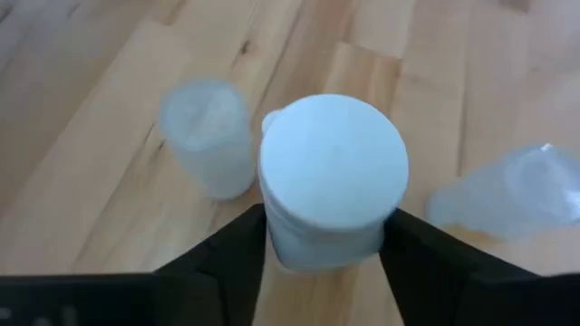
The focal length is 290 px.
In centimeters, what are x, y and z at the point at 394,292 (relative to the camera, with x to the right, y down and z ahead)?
(3.1, 3.8, 8.8)

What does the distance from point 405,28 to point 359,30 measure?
3.4cm

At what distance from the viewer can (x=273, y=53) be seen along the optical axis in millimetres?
191

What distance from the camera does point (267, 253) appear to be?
144 millimetres

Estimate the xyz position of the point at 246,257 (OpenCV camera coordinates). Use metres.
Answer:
(-0.012, 0.024, 0.076)

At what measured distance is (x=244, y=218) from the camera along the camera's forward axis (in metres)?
0.091

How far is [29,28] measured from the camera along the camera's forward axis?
7.29 inches

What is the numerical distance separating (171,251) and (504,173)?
0.146 m

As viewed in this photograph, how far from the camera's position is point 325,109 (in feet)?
0.284

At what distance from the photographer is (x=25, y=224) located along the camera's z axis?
0.141 metres

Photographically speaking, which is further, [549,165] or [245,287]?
[549,165]

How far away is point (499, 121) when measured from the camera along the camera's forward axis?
18.2cm

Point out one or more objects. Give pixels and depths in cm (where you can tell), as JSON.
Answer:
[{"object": "cap", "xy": [276, 243]}, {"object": "white medicine bottle", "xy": [333, 177], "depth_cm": 7.9}]

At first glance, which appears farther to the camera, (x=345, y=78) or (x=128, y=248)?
(x=345, y=78)

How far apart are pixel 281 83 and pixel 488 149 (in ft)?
0.431

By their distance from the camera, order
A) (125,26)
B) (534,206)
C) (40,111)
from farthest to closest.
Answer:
(125,26), (40,111), (534,206)

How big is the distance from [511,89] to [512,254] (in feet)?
0.360

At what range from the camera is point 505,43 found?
8.19 inches
